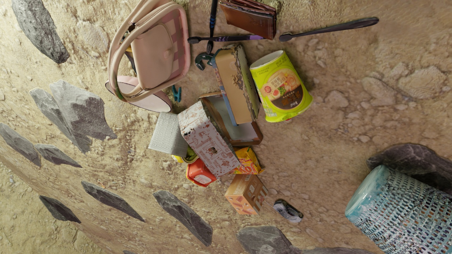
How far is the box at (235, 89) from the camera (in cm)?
72.6
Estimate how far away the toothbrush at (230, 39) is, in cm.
70.1
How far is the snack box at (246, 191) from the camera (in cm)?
102.1
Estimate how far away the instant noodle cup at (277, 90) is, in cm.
68.4
